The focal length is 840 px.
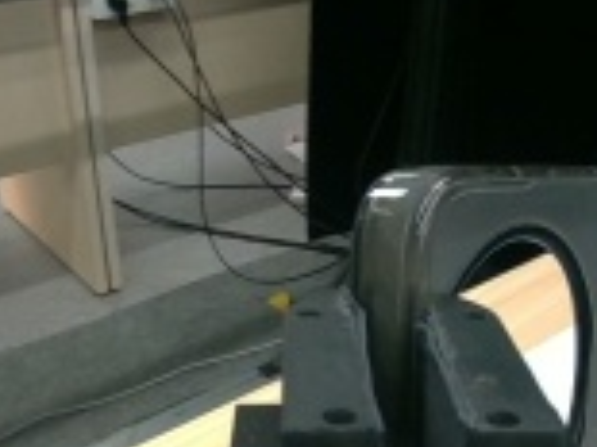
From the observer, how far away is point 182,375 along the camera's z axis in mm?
1609

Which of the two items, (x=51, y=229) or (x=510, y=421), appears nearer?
(x=510, y=421)

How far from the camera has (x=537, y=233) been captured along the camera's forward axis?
12.2 cm

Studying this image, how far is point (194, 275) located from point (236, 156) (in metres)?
0.512

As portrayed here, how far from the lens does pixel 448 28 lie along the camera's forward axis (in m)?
1.434

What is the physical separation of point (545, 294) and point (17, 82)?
1215mm

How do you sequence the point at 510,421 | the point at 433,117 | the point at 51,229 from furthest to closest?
the point at 51,229 → the point at 433,117 → the point at 510,421

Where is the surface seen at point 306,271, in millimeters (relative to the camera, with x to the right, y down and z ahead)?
(18, 114, 1934)

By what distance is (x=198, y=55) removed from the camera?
173.2cm

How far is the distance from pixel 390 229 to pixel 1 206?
2295mm

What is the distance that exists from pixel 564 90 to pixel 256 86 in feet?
2.396

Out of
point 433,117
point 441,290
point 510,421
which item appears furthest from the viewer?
point 433,117

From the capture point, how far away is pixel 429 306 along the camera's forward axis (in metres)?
0.107

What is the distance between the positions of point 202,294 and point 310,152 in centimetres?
43.3

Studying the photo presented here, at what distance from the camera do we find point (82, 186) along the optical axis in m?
1.755

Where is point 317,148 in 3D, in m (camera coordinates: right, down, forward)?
(0.038, -0.142, 1.645)

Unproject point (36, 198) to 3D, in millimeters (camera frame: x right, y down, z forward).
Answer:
(-615, -56, 1994)

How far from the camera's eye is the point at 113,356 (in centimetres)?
166.1

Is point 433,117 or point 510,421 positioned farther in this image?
point 433,117

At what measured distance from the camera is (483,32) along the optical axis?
143.9cm

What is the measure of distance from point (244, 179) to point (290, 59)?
541 mm

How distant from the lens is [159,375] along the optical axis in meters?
1.609

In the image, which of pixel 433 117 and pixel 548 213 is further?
pixel 433 117
